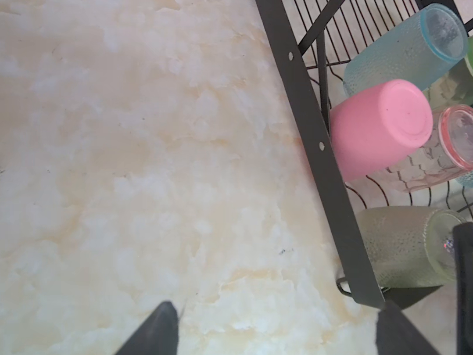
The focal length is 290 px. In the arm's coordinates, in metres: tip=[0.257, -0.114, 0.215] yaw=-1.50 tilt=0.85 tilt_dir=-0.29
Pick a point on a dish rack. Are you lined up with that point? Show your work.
Dish rack: at (304, 93)
Spot straight below the gripper: (194, 275)
Gap right in the image: about 0.090 m
Gap up in the image: about 0.164 m
Image right, in the arm's axes = (cos(yaw), sin(yaw)) = (cos(-1.50), sin(-1.50)) = (0.071, -0.997)
Image up, in the arm's axes = (-sin(yaw), cos(yaw)) = (0.997, 0.071)
Move = gap right * image right + gap up * image up = 0.090 * (0.071, -0.997) + 0.164 * (0.997, 0.071) = (0.170, -0.078) m
Goal = tip + move = (0.257, -0.114) + (0.170, -0.078) = (0.427, -0.192) m
Length of the move = sqrt(0.170^2 + (-0.078)^2) = 0.187 m
Lined up (within 0.02 m)? 0.187 >= 0.02, so no
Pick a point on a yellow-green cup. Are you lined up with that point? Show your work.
Yellow-green cup: at (402, 247)
Spot straight below the gripper: (194, 275)
Gap right in the image: about 0.155 m
Gap up in the image: about 0.021 m
Image right, in the arm's axes = (cos(yaw), sin(yaw)) = (cos(-1.50), sin(-1.50)) = (0.071, -0.997)
Image up, in the arm's axes = (-sin(yaw), cos(yaw)) = (0.997, 0.071)
Move = gap right * image right + gap up * image up = 0.155 * (0.071, -0.997) + 0.021 * (0.997, 0.071) = (0.032, -0.153) m
Goal = tip + move = (0.257, -0.114) + (0.032, -0.153) = (0.289, -0.267) m
Length of the move = sqrt(0.032^2 + (-0.153)^2) = 0.156 m
Lined up (within 0.02 m)? 0.156 >= 0.02, so no
